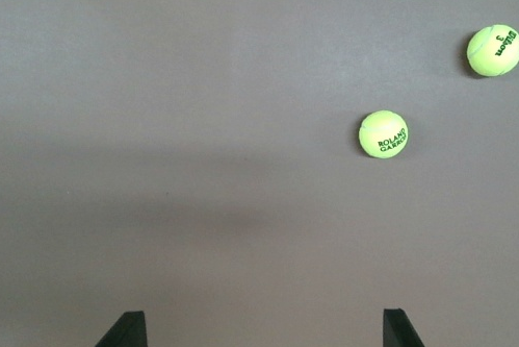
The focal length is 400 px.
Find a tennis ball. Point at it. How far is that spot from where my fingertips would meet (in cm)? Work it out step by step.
Where the fingertips would meet: at (264, 317), depth ≈ 16.4 cm
Tennis ball: at (495, 46), depth ≈ 53.4 cm
Ahead = object depth − fingertip depth = 53.4 − 16.4 = 37.0 cm
Right of the fingertips ≈ 28.4 cm
Down from the fingertips ≈ -22.5 cm
Distance = √(ahead² + right² + down²) = √(37.0² + 28.4² + (-22.5)²) = 51.8 cm
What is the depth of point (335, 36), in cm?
59.3
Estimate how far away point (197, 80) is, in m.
0.608
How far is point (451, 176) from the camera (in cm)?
62.4
